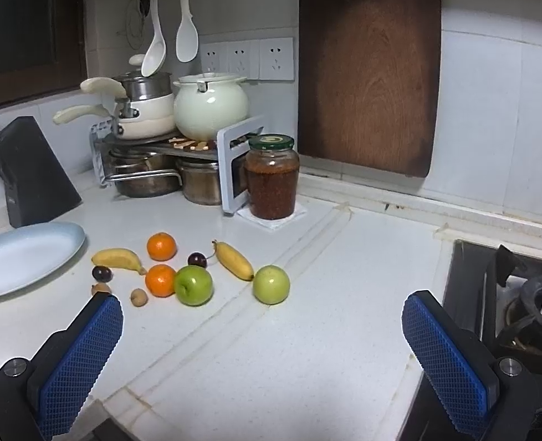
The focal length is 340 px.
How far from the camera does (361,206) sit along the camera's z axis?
682 mm

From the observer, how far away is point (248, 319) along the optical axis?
0.415 metres

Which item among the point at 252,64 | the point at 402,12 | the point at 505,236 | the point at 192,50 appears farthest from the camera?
the point at 252,64

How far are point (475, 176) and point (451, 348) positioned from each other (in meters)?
0.577

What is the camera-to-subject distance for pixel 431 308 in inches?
3.80

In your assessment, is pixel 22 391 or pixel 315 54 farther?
pixel 315 54

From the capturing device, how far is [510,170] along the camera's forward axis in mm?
499

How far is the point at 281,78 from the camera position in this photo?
2.190 ft

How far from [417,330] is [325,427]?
237mm

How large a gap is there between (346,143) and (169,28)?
470 millimetres

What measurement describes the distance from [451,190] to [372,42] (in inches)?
12.11

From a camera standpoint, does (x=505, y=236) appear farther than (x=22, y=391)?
Yes

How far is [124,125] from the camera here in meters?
0.685

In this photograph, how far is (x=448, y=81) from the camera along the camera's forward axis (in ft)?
1.635

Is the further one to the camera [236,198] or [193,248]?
[236,198]

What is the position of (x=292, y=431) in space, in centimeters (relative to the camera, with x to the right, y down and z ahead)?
(2.1, 19.6, 27.4)

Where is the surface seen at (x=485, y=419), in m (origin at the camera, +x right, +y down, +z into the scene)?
(0.051, 0.048, 0.059)

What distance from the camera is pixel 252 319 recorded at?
1.360 feet

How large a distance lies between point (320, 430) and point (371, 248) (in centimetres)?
33.8

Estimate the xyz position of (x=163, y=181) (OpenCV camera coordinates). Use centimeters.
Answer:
(-24.3, -8.7, 74.6)

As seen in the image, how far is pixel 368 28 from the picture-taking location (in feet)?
1.680

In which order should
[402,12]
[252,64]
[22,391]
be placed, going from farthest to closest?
[252,64]
[402,12]
[22,391]

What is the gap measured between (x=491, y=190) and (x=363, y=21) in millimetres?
384
